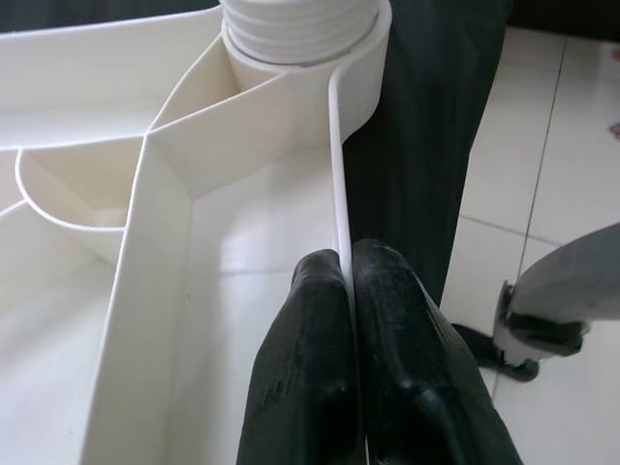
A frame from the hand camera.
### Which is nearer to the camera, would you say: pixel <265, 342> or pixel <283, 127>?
pixel <265, 342>

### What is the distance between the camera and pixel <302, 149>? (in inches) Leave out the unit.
6.8

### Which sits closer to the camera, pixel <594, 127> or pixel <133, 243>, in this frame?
pixel <133, 243>

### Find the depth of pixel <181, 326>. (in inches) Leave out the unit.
5.6

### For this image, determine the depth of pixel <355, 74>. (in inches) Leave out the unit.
5.9

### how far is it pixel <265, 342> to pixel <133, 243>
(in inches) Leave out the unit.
3.0

